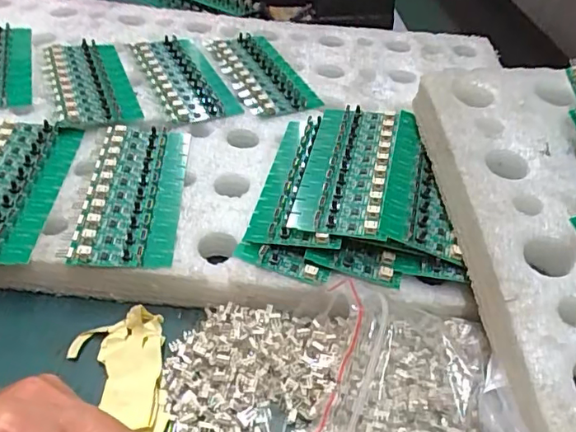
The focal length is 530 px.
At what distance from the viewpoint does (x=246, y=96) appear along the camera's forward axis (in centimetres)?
46.9

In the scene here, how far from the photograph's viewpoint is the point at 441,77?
0.39 metres

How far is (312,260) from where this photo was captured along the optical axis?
334mm

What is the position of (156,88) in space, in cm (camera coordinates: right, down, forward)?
(-11.3, -10.9, 46.4)

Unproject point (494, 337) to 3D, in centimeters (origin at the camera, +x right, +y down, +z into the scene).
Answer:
(11.2, 6.6, 28.3)

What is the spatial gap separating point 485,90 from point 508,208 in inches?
4.83

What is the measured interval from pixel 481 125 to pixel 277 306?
0.598 ft

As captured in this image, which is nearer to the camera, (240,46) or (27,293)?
(27,293)

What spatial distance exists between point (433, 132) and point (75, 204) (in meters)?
0.25

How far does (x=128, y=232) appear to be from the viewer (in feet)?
1.12

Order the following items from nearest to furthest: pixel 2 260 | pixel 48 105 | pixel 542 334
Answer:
pixel 542 334 < pixel 2 260 < pixel 48 105

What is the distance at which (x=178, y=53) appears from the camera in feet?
1.70

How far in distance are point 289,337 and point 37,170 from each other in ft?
0.71

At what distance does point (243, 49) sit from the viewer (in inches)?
20.97

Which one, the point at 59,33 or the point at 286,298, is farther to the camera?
the point at 59,33

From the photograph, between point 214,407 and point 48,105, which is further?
point 48,105

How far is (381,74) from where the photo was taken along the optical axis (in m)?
0.53

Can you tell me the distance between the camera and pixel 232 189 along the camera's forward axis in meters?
0.39

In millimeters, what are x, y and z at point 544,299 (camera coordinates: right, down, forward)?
(132, 43, 268)

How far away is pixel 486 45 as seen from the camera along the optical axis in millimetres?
579

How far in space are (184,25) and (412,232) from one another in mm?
369

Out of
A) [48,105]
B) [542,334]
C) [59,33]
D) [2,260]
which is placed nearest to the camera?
[542,334]

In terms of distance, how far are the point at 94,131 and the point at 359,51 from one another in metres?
0.28
